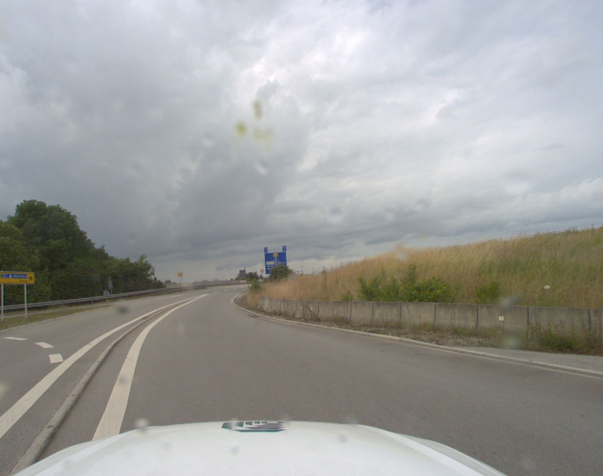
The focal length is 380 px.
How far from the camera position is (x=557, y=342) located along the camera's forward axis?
780 cm

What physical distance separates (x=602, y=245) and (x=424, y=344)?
8.94 m

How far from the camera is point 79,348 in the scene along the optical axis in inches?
349

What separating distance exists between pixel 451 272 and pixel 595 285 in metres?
4.24

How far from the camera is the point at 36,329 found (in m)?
14.6

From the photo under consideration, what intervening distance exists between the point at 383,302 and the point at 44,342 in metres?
10.4

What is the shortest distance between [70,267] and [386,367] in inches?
1870

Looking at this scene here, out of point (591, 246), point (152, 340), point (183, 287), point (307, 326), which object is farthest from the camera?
point (183, 287)

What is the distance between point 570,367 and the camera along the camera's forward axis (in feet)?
20.3

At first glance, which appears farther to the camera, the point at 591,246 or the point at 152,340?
the point at 591,246

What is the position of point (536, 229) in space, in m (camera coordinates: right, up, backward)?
(11.05, 0.28, -20.28)

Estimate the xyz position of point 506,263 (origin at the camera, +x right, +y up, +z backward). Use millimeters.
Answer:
(7305, -1022, -15120)

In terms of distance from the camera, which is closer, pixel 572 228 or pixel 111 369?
pixel 111 369

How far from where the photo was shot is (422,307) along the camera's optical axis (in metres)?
10.4

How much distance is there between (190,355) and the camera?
761cm

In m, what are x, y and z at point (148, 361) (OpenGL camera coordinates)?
(-3.10, -2.44, -7.04)

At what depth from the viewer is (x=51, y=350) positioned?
28.4ft

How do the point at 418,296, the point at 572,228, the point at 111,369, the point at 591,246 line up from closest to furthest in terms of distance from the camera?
1. the point at 111,369
2. the point at 418,296
3. the point at 591,246
4. the point at 572,228

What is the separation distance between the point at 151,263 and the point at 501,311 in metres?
54.7

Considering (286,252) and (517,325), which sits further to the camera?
(286,252)

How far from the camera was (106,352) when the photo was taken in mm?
7868

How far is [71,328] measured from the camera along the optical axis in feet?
46.5

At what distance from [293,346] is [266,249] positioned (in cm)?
5403
